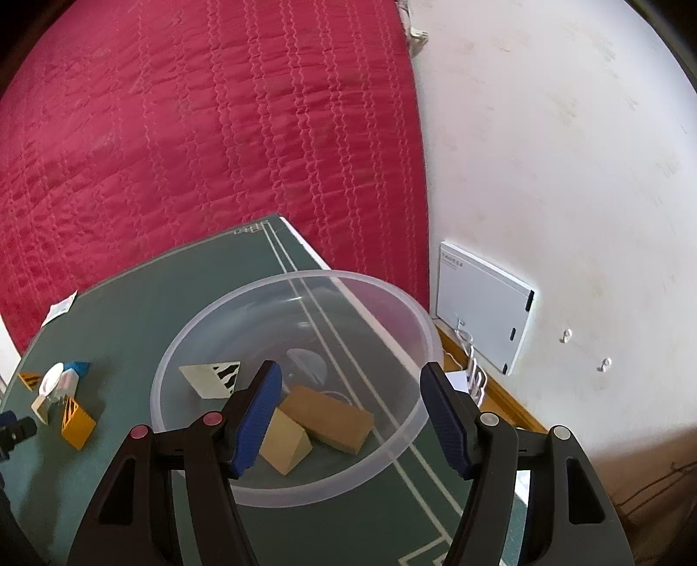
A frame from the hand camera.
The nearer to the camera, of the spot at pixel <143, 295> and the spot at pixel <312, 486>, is the spot at pixel <312, 486>.
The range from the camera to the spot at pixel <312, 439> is 0.155 m.
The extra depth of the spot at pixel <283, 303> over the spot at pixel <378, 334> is 0.040 m.
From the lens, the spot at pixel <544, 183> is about 0.456 m away.
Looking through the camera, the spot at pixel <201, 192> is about 0.574 m away.
